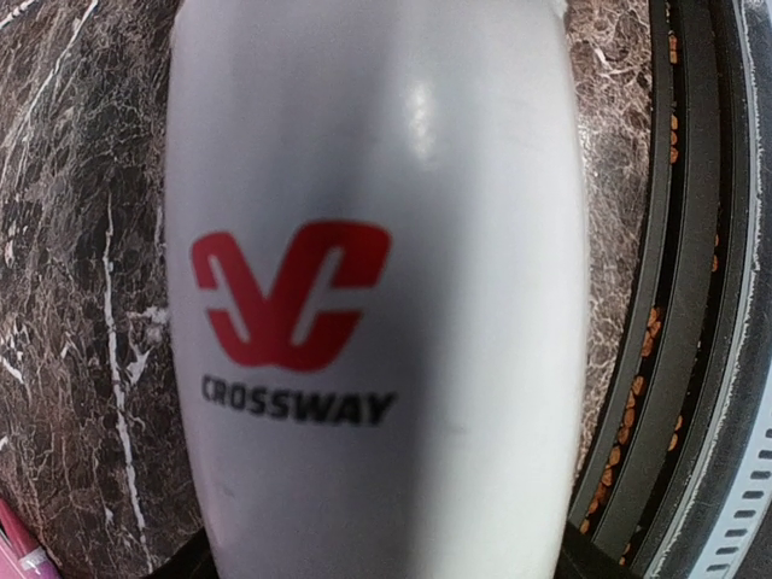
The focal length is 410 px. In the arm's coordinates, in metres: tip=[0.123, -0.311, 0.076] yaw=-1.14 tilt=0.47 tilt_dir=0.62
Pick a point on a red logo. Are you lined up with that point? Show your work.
Red logo: pixel (269, 316)
Where the gripper would land: (400, 436)
Error right in the picture ≈ -0.009 m
Error up in the picture ≈ 0.049 m
Picture right, in the arm's axes = (cos(yaw), sin(yaw)) = (cos(-1.14), sin(-1.14)) = (0.418, -0.909)
Picture up, in the arm's axes = (-sin(yaw), cos(yaw)) = (0.909, 0.418)
Move = error right × picture right + error up × picture up = -0.009 × (0.418, -0.909) + 0.049 × (0.909, 0.418) = (0.041, 0.029) m
New position = tip + move = (0.123, -0.311) + (0.041, 0.029) = (0.164, -0.282) m
Length of the move = √(0.041² + 0.029²) = 0.050 m
Lined up (within 0.02 m)? 0.050 ≥ 0.02, so no
